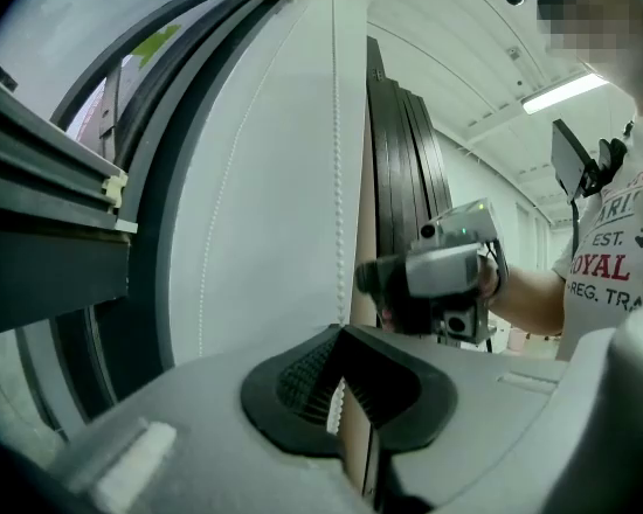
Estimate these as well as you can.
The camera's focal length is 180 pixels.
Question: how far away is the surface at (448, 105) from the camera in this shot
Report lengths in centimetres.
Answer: It's roughly 134.3 centimetres from the lens.

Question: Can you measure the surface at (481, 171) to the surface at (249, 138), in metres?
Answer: It's about 3.416 metres.

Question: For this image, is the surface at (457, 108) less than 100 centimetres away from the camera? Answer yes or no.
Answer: No.

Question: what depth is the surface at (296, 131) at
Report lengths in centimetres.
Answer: It's 22.5 centimetres away.

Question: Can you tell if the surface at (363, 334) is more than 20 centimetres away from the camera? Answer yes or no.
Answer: No.

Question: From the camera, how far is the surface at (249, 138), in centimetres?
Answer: Around 20.9 centimetres.

